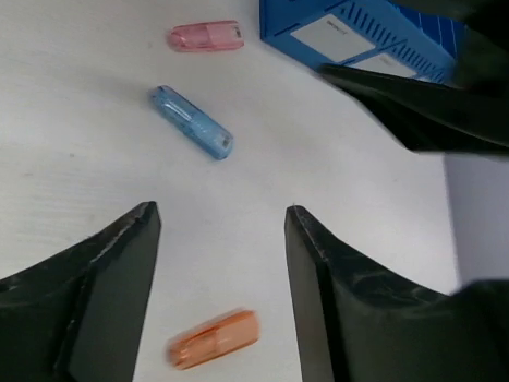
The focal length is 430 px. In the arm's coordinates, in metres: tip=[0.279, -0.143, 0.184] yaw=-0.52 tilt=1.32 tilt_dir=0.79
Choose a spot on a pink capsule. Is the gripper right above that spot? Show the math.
Pink capsule: at (206, 35)
Going straight down, the gripper lands at: (35, 253)
Error right in the picture ≈ 0.111 m
Error up in the picture ≈ 0.201 m
Picture right, in the arm's axes = (cos(yaw), sin(yaw)) = (cos(-0.52), sin(-0.52)) = (0.868, -0.497)
Picture up, in the arm's axes = (-sin(yaw), cos(yaw)) = (0.497, 0.868)
Move = error right × picture right + error up × picture up = 0.111 × (0.868, -0.497) + 0.201 × (0.497, 0.868) = (0.196, 0.119) m
Target = tip + move = (0.279, -0.143) + (0.196, 0.119) = (0.475, -0.024) m
Distance to move = √(0.196² + 0.119²) = 0.229 m
Lined up (within 0.02 m)? 0.229 ≥ 0.02, so no
